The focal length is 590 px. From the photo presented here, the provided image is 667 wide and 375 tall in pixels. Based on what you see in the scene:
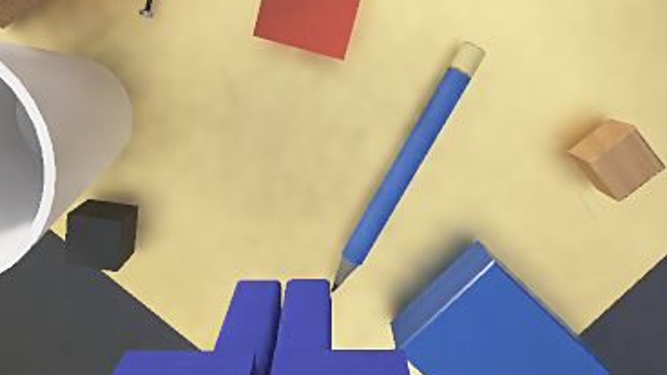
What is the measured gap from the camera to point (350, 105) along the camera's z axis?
26.2 centimetres

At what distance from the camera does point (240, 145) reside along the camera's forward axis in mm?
266

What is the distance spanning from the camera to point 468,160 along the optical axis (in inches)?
10.59

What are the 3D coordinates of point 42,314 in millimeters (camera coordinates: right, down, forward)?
(-141, 61, 287)

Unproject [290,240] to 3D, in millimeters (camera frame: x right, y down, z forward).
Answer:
(-20, 24, 277)

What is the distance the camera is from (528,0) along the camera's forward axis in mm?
252

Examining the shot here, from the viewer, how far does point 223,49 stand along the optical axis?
0.255 metres

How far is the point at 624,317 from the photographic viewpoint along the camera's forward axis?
0.291m

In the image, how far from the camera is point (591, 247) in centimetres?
28.0

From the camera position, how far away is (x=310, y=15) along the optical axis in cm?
21.8
